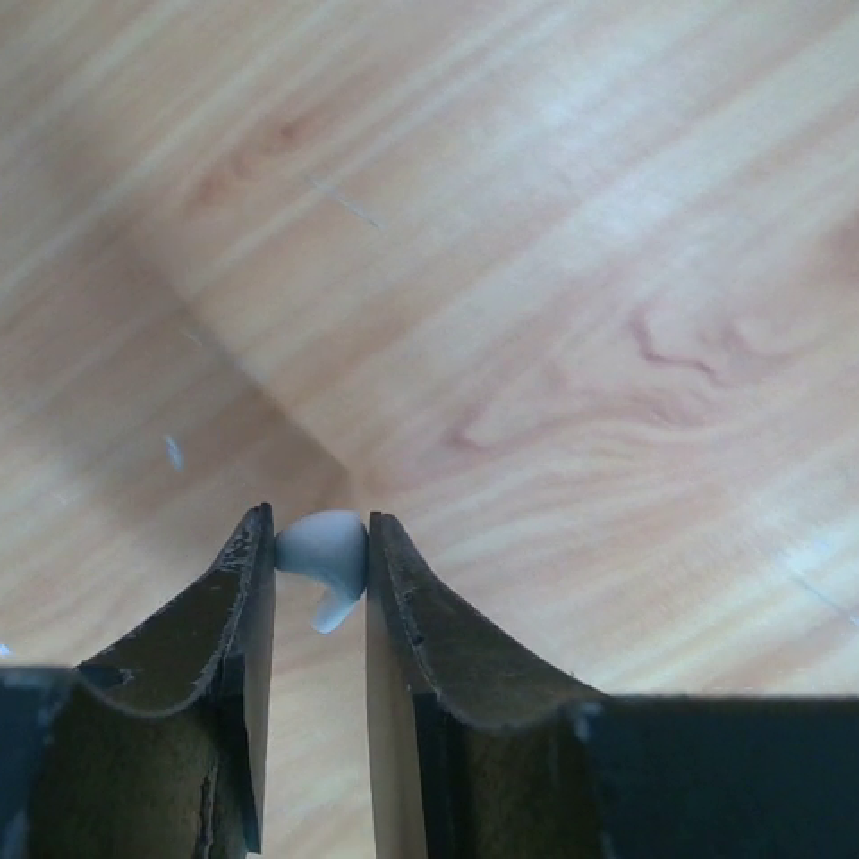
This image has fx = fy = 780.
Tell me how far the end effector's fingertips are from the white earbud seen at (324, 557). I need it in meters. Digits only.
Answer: 0.012
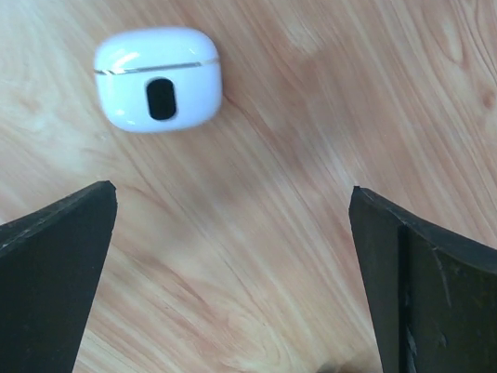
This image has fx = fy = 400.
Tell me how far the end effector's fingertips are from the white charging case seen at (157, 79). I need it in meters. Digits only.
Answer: 0.058
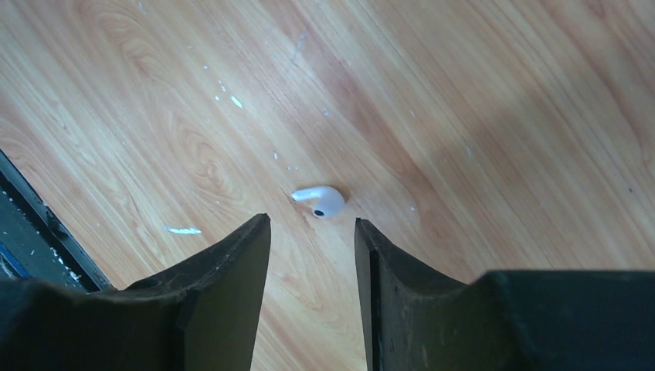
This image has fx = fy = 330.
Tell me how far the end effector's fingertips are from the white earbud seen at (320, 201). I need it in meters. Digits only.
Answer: 0.043
